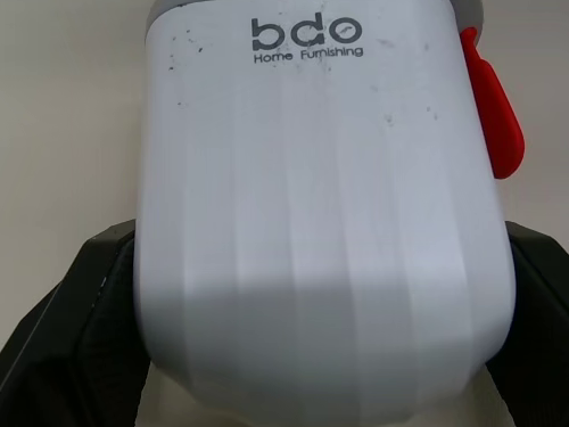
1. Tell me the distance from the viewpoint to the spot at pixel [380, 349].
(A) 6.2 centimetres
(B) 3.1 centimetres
A
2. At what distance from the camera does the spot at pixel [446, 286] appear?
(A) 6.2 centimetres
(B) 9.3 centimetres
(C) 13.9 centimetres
A
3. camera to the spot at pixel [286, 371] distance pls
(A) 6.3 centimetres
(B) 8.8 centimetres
A
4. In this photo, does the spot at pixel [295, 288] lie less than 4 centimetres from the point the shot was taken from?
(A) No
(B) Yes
A
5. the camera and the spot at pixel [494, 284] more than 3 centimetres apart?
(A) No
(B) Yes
B
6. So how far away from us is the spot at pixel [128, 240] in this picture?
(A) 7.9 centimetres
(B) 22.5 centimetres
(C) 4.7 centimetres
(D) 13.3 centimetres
A
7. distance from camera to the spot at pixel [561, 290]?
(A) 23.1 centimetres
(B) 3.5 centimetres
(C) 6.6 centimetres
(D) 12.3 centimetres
C
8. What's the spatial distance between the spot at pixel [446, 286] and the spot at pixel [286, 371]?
2.5 centimetres
